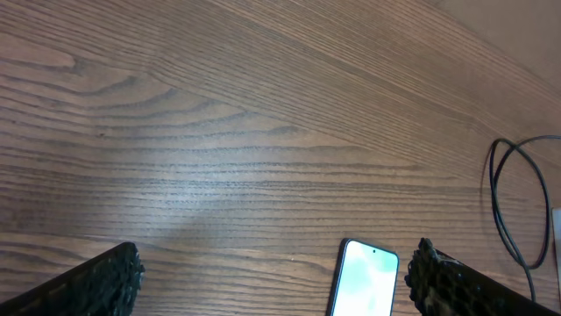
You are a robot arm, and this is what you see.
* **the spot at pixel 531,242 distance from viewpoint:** 45.7 centimetres
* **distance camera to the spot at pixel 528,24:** 44.3 centimetres
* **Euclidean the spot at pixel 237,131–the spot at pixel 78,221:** 13.3 centimetres
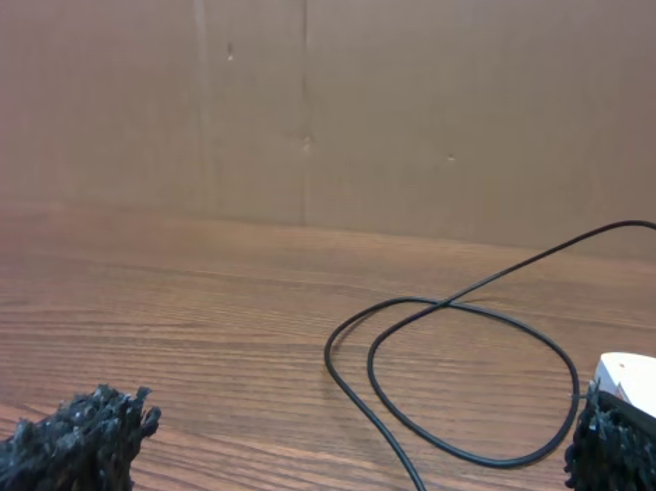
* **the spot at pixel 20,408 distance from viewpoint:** 34.5 centimetres
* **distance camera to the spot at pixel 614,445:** 7.8 centimetres
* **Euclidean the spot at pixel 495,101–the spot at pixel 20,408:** 54.7 centimetres
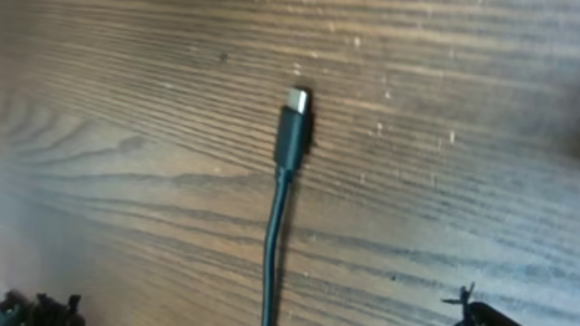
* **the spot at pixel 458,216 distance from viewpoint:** 14.2 centimetres
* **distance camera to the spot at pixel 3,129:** 32.8 centimetres
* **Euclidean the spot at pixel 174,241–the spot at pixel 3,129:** 18.1 centimetres
